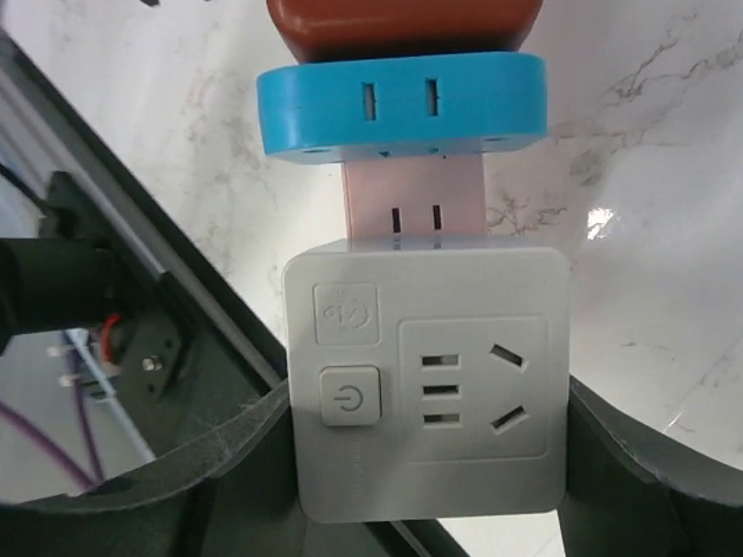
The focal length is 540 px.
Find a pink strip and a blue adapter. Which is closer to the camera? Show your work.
Pink strip: at (417, 198), depth ≈ 13.8 cm
Blue adapter: at (402, 105), depth ≈ 10.9 cm
Depths: 10.9 < 13.8
Closer to the camera: blue adapter
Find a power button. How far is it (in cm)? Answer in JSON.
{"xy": [351, 398], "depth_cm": 11.2}
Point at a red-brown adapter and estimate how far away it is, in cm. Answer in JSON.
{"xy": [402, 10], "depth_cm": 10.7}
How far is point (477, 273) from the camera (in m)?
0.111
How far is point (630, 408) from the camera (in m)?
0.203
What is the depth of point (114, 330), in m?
0.381
